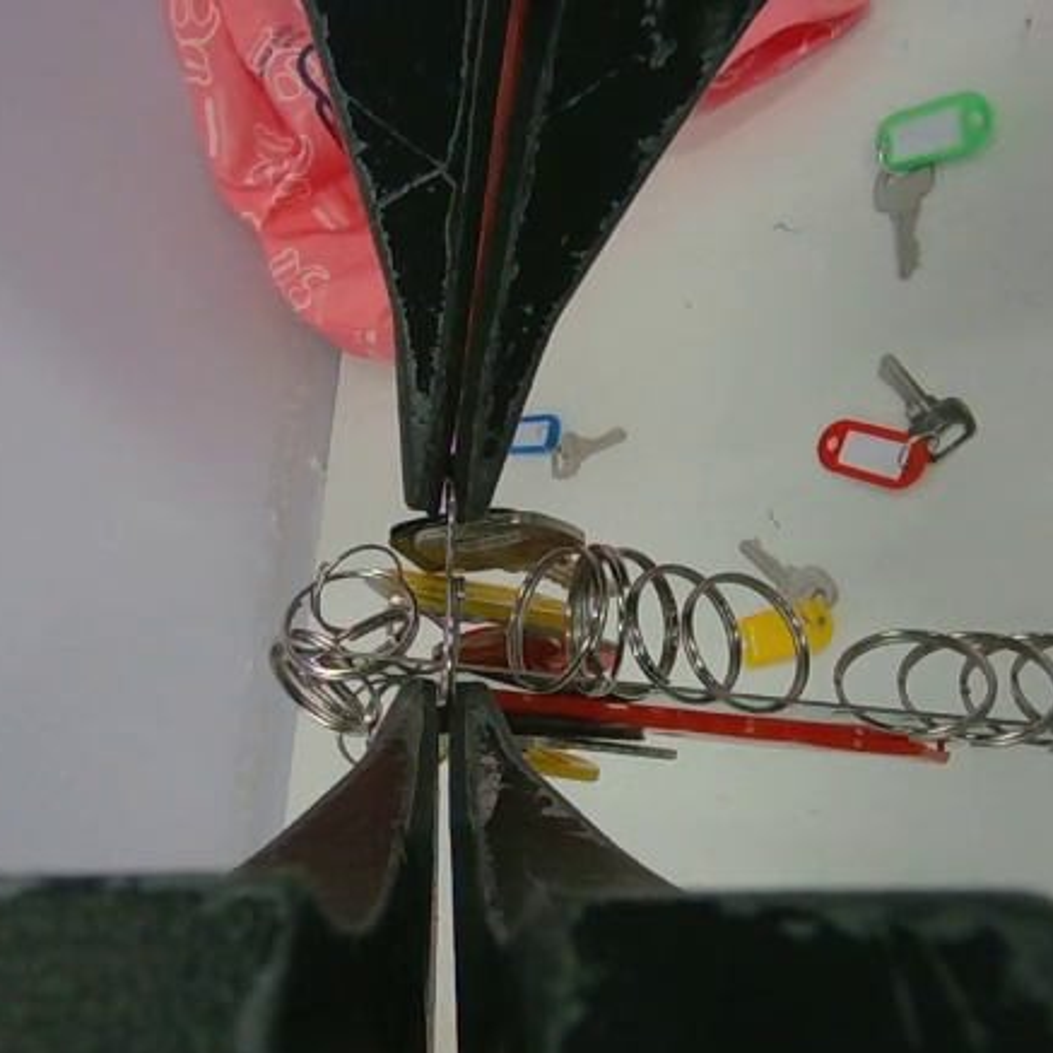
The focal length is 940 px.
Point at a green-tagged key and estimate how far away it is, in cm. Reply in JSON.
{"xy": [940, 131], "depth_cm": 36.6}
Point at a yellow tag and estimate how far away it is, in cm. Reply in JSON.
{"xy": [765, 632], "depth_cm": 39.7}
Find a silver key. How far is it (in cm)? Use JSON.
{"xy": [897, 191], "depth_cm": 38.7}
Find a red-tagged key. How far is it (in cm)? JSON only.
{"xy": [875, 456], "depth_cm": 37.2}
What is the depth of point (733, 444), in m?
0.431
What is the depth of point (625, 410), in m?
0.487
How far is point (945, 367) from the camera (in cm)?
35.9
